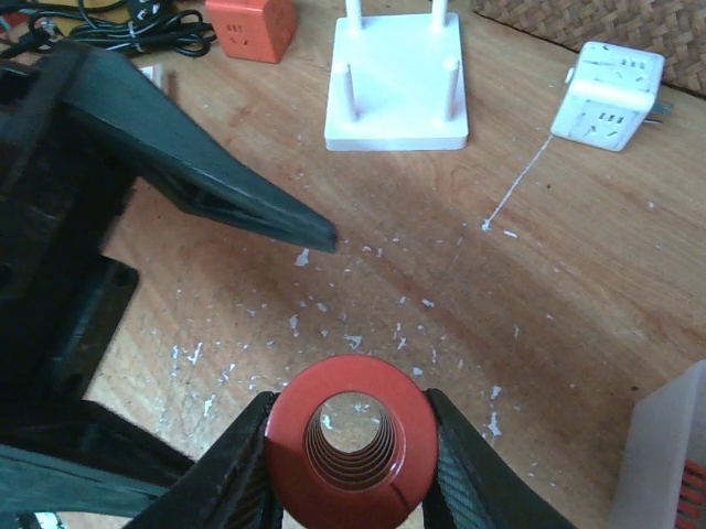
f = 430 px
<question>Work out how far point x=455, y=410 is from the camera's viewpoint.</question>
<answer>Somewhere near 3.1 in.</answer>
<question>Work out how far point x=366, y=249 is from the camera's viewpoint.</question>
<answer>Somewhere near 13.0 in.</answer>
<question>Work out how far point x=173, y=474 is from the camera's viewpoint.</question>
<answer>Somewhere near 4.6 in.</answer>
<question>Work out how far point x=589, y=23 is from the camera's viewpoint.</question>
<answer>Somewhere near 14.4 in.</answer>
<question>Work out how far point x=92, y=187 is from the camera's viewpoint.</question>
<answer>Somewhere near 5.1 in.</answer>
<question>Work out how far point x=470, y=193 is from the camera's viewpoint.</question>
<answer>Somewhere near 13.5 in.</answer>
